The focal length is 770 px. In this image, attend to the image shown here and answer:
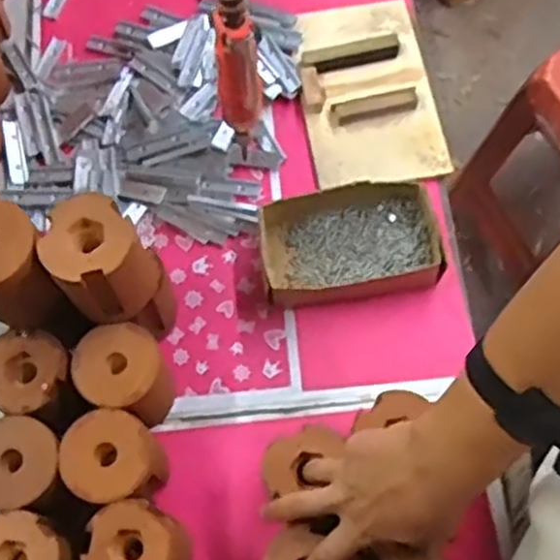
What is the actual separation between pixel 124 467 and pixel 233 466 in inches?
4.62

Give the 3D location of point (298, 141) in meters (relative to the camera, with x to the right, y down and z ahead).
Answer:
(0.020, -0.151, 0.846)

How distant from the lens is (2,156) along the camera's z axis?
82.9cm

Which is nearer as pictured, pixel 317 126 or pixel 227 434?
pixel 227 434

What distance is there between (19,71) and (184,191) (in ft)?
0.80

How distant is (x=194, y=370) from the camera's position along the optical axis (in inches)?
29.86

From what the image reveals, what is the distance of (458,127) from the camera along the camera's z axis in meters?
1.57

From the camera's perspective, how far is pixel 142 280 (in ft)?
2.12

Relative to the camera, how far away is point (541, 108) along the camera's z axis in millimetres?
1130

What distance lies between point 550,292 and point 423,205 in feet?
1.24

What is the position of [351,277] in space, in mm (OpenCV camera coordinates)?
(72, -2, 779)

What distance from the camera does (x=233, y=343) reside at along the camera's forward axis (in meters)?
0.77

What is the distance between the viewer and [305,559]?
0.61 m

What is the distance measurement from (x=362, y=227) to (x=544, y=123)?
48.3 cm

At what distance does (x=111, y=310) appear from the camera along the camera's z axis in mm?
665

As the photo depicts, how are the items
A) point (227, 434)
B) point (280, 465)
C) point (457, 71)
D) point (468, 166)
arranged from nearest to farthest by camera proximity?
1. point (280, 465)
2. point (227, 434)
3. point (468, 166)
4. point (457, 71)

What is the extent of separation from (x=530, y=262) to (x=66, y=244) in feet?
3.24

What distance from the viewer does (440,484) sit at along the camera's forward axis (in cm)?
50.9

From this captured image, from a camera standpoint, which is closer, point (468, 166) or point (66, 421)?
point (66, 421)

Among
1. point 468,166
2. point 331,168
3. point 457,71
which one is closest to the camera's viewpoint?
point 331,168

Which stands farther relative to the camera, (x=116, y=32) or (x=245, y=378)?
(x=116, y=32)

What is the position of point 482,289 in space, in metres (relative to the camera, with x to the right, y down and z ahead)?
(0.377, 0.017, 1.455)

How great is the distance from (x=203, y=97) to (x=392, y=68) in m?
0.21
